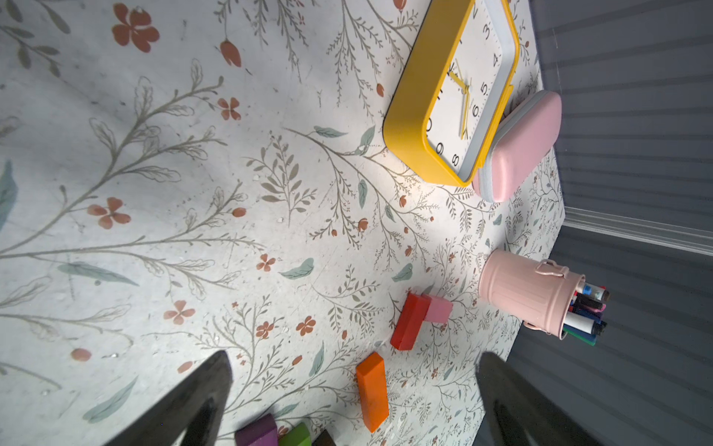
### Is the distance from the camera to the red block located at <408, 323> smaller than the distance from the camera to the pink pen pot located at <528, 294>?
Yes

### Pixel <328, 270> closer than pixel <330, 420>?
Yes

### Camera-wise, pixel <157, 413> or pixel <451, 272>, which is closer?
Pixel <157, 413>

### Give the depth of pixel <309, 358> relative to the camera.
8.6 inches

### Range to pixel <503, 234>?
17.0 inches

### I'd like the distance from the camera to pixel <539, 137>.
12.5 inches

